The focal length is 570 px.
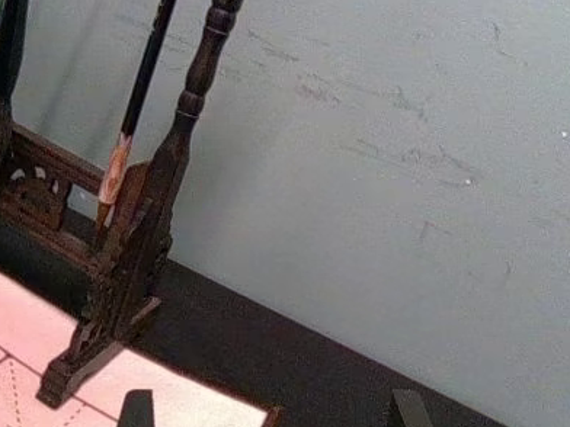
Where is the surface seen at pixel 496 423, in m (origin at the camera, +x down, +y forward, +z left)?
(0.154, 0.425, -0.154)

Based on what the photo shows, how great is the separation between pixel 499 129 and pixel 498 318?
132 mm

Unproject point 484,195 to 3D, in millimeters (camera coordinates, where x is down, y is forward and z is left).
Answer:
(-12, 387, -131)

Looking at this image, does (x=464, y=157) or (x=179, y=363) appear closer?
(x=179, y=363)

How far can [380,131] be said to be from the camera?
39.0cm

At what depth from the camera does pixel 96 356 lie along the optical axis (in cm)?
30.0

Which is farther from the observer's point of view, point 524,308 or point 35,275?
point 524,308

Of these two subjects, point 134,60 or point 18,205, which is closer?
point 18,205

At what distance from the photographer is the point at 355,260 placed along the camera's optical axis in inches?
16.54

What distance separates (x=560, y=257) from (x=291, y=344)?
0.620 ft

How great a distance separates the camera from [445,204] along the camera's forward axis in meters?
0.39

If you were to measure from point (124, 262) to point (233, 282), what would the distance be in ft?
0.56

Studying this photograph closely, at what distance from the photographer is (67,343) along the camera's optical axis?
324mm

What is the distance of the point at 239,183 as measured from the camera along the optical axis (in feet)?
1.39

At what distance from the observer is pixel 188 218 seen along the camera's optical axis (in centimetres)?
44.1

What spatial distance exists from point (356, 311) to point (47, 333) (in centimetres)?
22.0

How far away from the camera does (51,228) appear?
1.035 ft

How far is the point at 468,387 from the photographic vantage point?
42.7 cm

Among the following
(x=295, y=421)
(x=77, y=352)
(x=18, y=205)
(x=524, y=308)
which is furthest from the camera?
(x=524, y=308)

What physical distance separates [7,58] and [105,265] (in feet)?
0.37

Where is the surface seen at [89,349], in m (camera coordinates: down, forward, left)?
(0.071, 0.290, 0.102)

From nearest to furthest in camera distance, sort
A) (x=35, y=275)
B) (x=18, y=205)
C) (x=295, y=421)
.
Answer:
(x=18, y=205), (x=295, y=421), (x=35, y=275)

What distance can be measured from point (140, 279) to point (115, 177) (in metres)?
0.06
